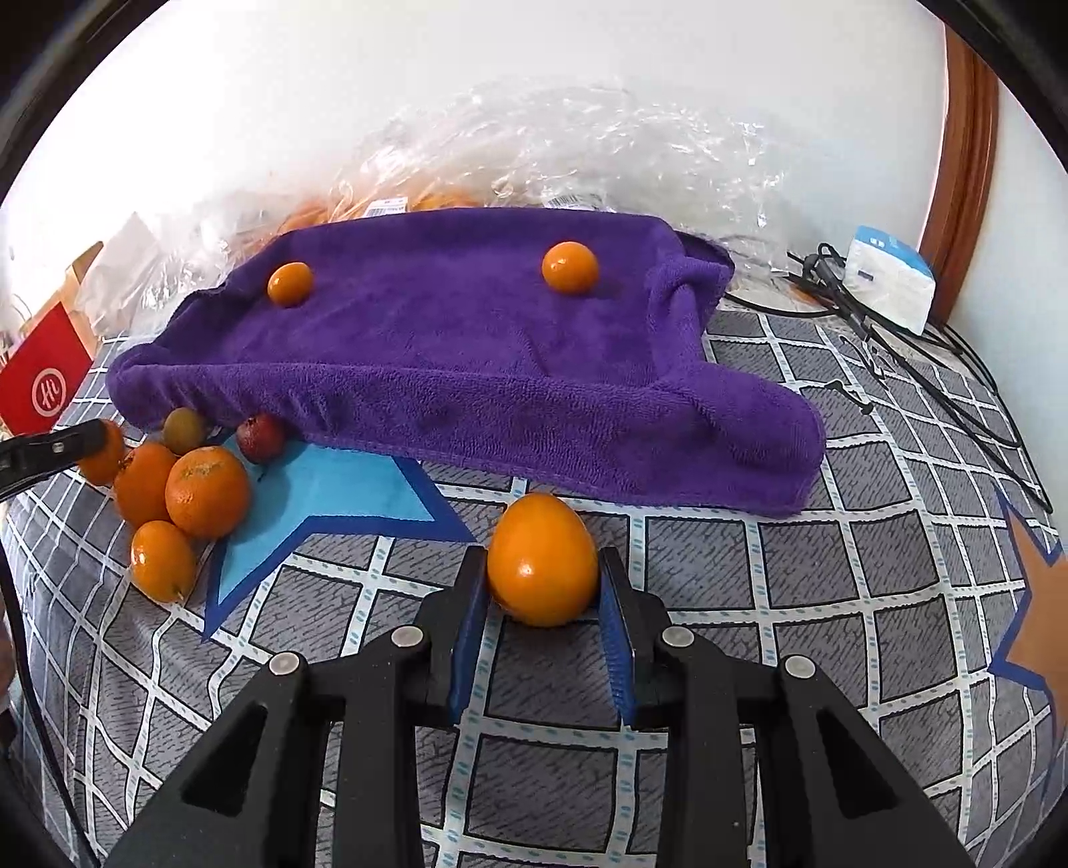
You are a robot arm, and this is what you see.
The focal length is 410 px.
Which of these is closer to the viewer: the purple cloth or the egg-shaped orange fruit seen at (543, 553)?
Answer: It looks like the egg-shaped orange fruit is nearer.
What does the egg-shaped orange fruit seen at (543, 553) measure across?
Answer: About 2.9 centimeters across.
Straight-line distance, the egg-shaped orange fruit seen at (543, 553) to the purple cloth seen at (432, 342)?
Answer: That's roughly 14.0 centimeters.
